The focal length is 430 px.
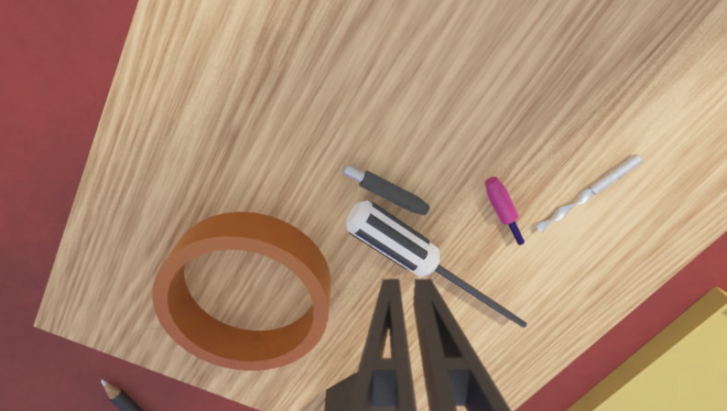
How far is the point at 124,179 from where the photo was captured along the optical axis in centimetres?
21.7

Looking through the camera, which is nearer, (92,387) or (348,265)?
(348,265)

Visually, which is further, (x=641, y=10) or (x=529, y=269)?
(x=529, y=269)

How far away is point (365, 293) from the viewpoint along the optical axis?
25.2 cm

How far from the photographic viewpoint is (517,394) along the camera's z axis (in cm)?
29.4

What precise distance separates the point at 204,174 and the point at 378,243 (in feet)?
0.31

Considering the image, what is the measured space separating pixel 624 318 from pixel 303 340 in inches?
7.55

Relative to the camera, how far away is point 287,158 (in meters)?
0.21

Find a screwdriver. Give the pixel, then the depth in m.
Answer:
(408,249), 0.216 m

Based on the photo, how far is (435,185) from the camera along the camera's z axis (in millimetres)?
219

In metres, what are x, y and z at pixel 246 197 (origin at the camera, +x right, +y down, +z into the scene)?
(-0.060, -0.004, 0.222)

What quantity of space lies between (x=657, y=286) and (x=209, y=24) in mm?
273

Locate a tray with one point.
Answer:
[681, 379]

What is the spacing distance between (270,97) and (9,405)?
0.29 meters

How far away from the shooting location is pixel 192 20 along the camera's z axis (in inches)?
7.19

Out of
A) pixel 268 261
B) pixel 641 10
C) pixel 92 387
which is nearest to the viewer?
pixel 641 10

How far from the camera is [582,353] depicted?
27.6 cm

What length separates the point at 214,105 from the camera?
0.655 ft

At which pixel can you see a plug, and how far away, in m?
(387, 190), 0.211 m

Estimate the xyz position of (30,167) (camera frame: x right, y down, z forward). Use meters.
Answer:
(-0.165, -0.019, 0.214)
